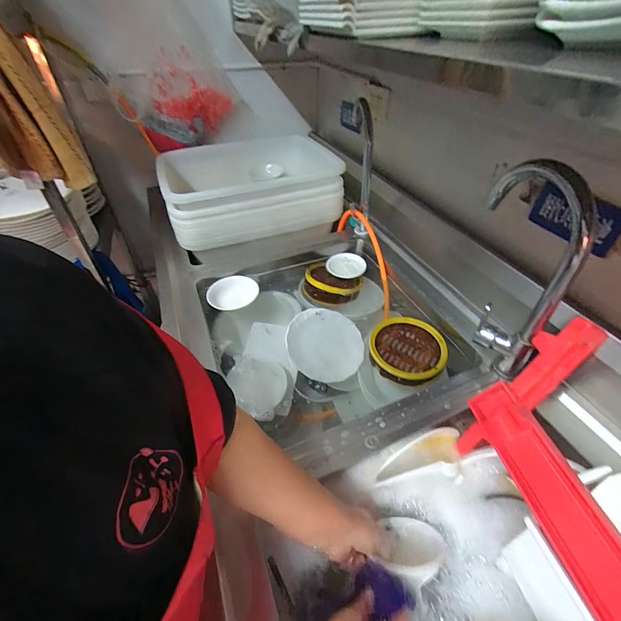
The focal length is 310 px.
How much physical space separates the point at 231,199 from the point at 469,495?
0.83m

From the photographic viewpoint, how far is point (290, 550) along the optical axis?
466 mm

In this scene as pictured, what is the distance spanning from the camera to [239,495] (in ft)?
1.19

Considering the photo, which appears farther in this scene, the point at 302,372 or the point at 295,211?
the point at 295,211

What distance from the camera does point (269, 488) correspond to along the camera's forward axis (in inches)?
14.53

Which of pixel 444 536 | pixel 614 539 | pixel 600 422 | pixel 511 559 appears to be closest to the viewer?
pixel 614 539

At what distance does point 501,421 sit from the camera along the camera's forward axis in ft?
1.57

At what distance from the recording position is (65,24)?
948 millimetres

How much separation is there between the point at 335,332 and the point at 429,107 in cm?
67.7

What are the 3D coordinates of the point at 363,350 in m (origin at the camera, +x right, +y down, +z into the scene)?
(0.124, 0.093, 0.736)

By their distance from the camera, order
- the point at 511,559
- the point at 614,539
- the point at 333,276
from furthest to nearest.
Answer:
the point at 333,276, the point at 511,559, the point at 614,539

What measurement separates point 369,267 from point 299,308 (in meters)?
0.26

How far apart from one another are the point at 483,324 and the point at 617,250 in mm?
216

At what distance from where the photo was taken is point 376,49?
509 millimetres

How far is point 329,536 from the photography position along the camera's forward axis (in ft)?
1.28

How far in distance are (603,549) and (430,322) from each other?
1.508 feet

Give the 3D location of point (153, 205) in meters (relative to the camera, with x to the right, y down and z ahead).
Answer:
(-0.631, -0.421, 1.255)

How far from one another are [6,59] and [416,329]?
37.83 inches

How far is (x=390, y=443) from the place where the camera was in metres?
0.51

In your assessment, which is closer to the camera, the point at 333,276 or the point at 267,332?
the point at 267,332

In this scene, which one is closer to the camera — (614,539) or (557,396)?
(614,539)

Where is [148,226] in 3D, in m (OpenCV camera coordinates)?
(-0.698, -0.360, 1.346)

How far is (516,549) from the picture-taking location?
16.20 inches
